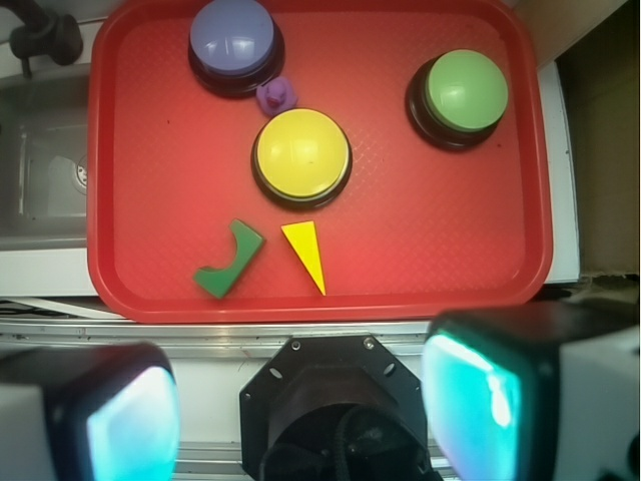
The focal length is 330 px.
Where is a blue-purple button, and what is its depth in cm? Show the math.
Position in the image: (236, 39)
Edge pixels: (188, 48), (283, 48)
Apparent span = 283 − 188 = 95 px
Physical span ≈ 8.0 cm
Depth = focal length × physical span / apparent span = 330 × 8.0 / 95 = 27.8 cm
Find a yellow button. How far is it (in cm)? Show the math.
Position in the image: (300, 152)
Edge pixels: (252, 158), (351, 158)
Apparent span = 351 − 252 = 99 px
Physical span ≈ 7.9 cm
Depth = focal length × physical span / apparent span = 330 × 7.9 / 99 = 26.3 cm
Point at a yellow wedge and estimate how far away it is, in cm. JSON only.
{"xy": [304, 253], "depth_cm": 26.2}
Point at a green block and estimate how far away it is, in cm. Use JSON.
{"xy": [236, 268], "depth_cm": 26.3}
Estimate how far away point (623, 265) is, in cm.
26.2
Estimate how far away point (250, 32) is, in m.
0.262
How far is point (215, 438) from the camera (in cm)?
28.1
